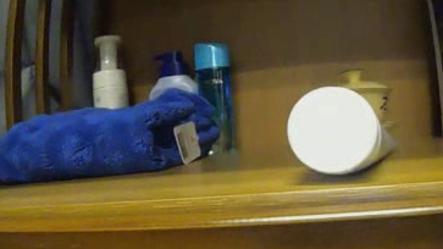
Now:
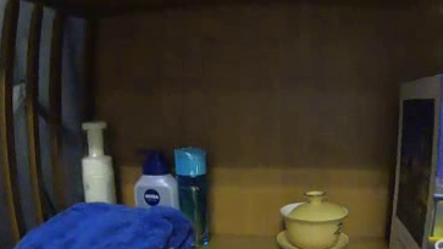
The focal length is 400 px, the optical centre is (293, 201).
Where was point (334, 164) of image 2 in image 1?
[367, 57]
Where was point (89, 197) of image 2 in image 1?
[99, 105]
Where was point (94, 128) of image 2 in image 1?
[107, 42]
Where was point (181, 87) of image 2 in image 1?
[197, 0]
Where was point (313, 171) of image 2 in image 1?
[344, 65]
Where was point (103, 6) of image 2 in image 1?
out of view
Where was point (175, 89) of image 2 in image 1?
[191, 3]
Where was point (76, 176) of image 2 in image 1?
[86, 92]
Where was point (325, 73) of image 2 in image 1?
out of view
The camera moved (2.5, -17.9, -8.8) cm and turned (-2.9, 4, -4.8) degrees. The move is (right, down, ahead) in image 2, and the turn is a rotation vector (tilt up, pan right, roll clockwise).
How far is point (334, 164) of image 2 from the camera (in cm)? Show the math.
Same point in image 1: (367, 57)
Lens distortion: too large to triangulate
Depth by eye ≈ 59.5 cm
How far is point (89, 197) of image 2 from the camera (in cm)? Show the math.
Same point in image 1: (99, 105)
Lens distortion: too large to triangulate
Depth by eye ≈ 55.0 cm
